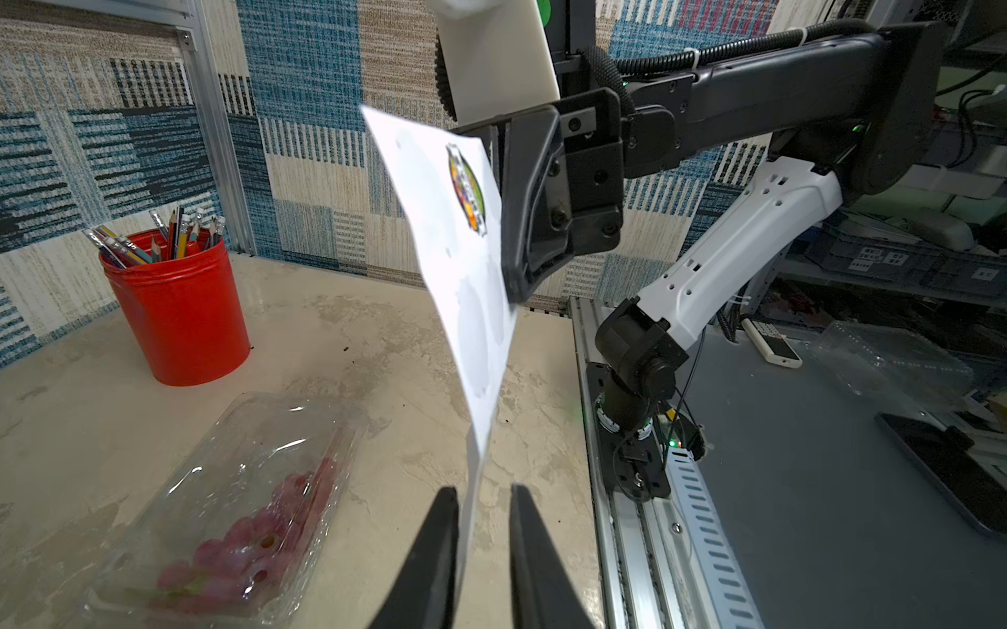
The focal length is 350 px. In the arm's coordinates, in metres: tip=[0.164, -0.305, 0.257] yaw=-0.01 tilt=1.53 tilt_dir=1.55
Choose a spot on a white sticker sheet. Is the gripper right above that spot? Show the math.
White sticker sheet: at (435, 162)
Where the gripper would land: (487, 503)
Offset right in the picture ~ -0.017 m
Offset up in the picture ~ 0.024 m
Picture right, in the arm's axes = (cos(yaw), sin(yaw)) = (cos(-0.01), sin(-0.01)) = (1.000, -0.010)
Picture up, in the arm's axes = (-sin(yaw), cos(yaw)) = (0.010, 1.000)
Move = offset right * picture right + offset up * picture up = -0.017 * (1.000, -0.010) + 0.024 * (0.010, 1.000) = (-0.017, 0.024) m
Goal = tip + move = (0.164, -0.305) + (-0.017, 0.024) = (0.147, -0.281) m
Distance to move = sqrt((-0.017)**2 + 0.024**2) = 0.029 m
Lined up (within 0.02 m)? 0.029 >= 0.02, so no
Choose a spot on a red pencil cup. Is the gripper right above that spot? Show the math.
Red pencil cup: at (176, 297)
Where the gripper would land: (487, 503)
Offset right in the picture ~ -0.327 m
Offset up in the picture ~ 0.281 m
Picture right, in the arm's axes = (cos(yaw), sin(yaw)) = (cos(-0.01), sin(-0.01)) = (1.000, -0.010)
Picture up, in the arm's axes = (-sin(yaw), cos(yaw)) = (0.010, 1.000)
Move = offset right * picture right + offset up * picture up = -0.327 * (1.000, -0.010) + 0.281 * (0.010, 1.000) = (-0.324, 0.284) m
Goal = tip + move = (0.164, -0.305) + (-0.324, 0.284) = (-0.160, -0.021) m
Distance to move = sqrt((-0.324)**2 + 0.284**2) = 0.431 m
Lined up (within 0.02 m)? 0.431 >= 0.02, so no
